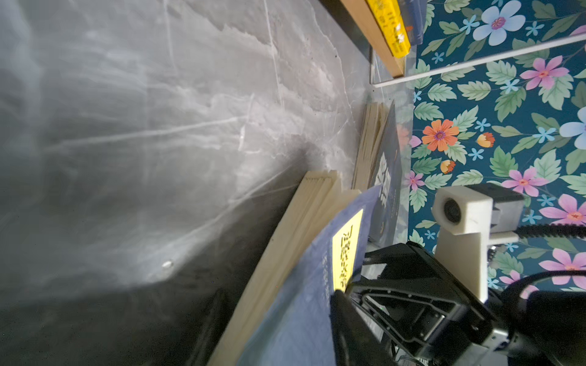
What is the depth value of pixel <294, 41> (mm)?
126 millimeters
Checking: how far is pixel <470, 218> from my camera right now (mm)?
153 millimeters
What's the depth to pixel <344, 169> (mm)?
200 millimeters
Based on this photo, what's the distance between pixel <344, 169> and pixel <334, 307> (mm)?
134 millimeters
